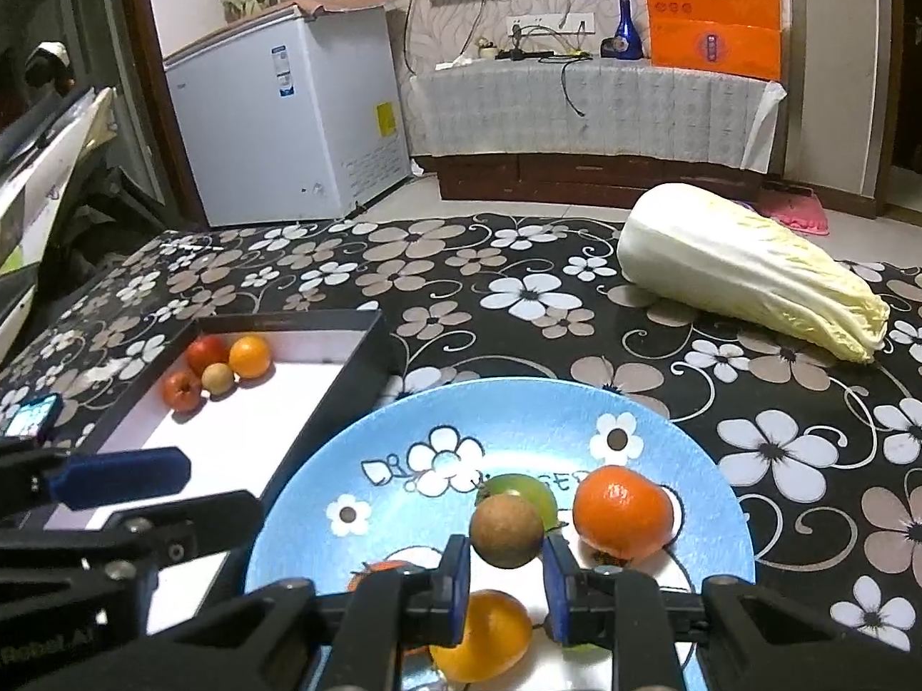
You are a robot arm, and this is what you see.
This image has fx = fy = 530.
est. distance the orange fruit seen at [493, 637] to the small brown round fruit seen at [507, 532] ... 2 inches
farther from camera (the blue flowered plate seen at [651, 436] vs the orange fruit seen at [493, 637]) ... the blue flowered plate
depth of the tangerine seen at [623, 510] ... 8 inches
